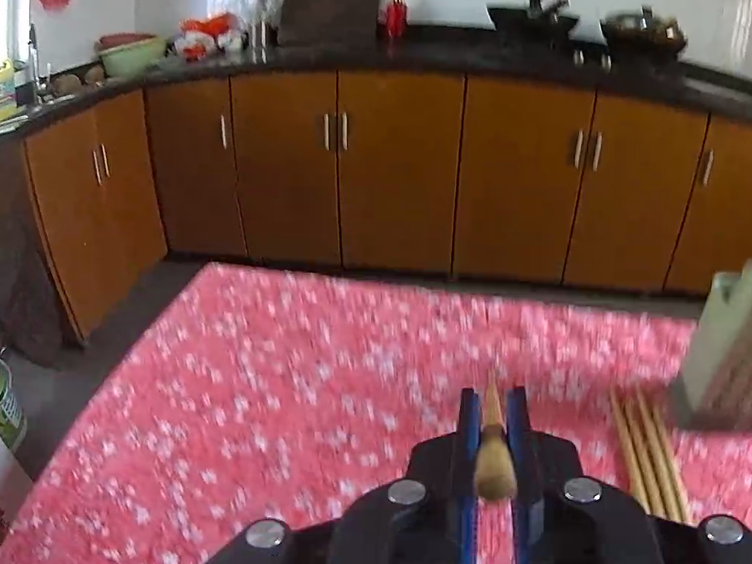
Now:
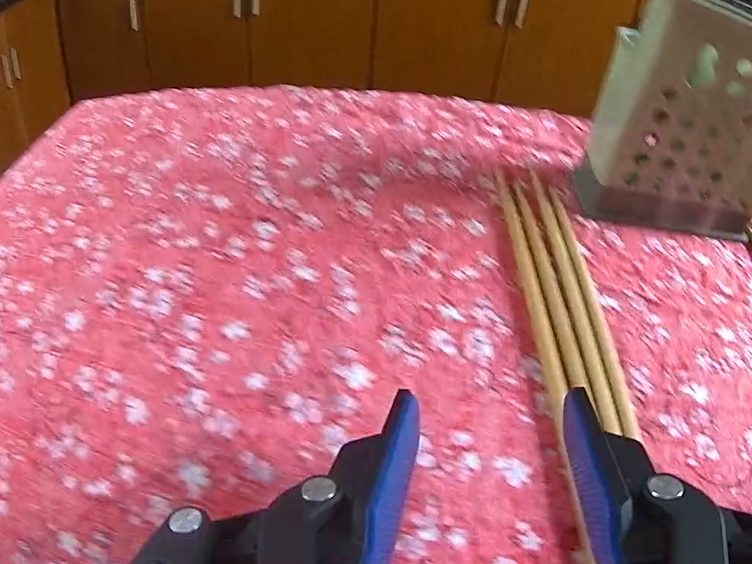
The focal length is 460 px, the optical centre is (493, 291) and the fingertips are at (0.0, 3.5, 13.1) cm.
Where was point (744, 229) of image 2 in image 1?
out of view
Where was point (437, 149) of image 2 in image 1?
[562, 372]
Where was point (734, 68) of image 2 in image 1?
out of view
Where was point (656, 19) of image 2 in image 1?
[747, 293]
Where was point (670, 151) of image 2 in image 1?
[749, 380]
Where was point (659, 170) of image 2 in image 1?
[740, 394]
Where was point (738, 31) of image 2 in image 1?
out of view
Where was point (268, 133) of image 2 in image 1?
[414, 347]
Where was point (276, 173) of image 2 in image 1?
[432, 394]
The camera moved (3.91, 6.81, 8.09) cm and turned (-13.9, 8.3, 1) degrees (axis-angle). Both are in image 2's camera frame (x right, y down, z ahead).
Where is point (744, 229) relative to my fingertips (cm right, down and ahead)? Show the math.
Match in image 1: out of view, so can't triangulate
Depth by eye ≈ 29.4 cm
Right of the camera ≈ 18.1 cm
Down from the camera ≈ -4.5 cm
Offset = (right, down, depth) - fingertips = (18.1, -4.5, 29.4) - (0.0, 3.5, 13.1) = (18.1, -8.0, 16.3) cm
Is that point where the fingertips would close? no
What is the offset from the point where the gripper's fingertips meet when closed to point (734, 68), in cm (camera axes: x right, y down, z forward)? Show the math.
Match in image 1: out of view, so can't triangulate
Depth by eye ≈ 19.9 cm
Right of the camera ≈ 12.9 cm
Down from the camera ≈ -11.9 cm
Offset = (right, down, depth) - fingertips = (12.9, -11.9, 19.9) - (0.0, 3.5, 13.1) = (12.9, -15.4, 6.8) cm
Is that point where the fingertips would close? no
